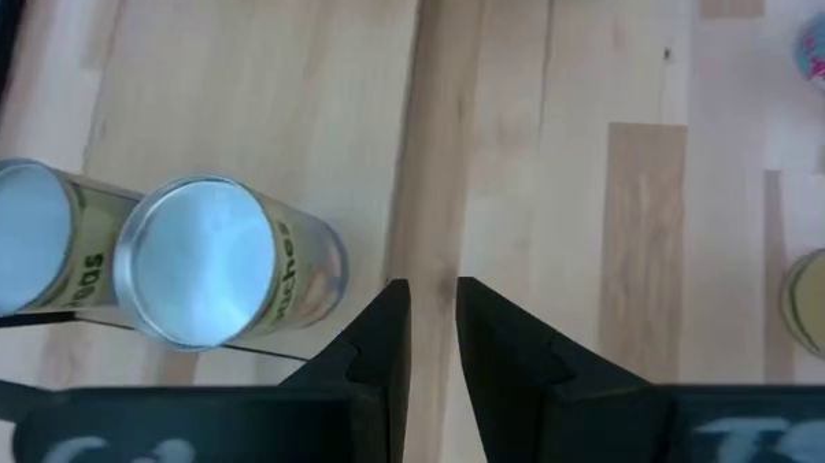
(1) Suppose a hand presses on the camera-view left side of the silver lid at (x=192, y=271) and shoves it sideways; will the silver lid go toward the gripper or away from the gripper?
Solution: Toward the gripper.
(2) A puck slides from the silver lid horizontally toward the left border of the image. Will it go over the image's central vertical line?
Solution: No.
